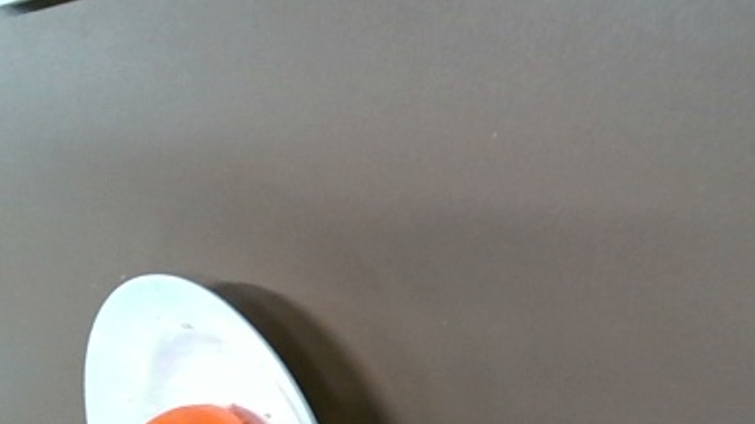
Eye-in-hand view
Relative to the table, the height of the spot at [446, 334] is 0.000 m.
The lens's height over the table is 0.219 m.
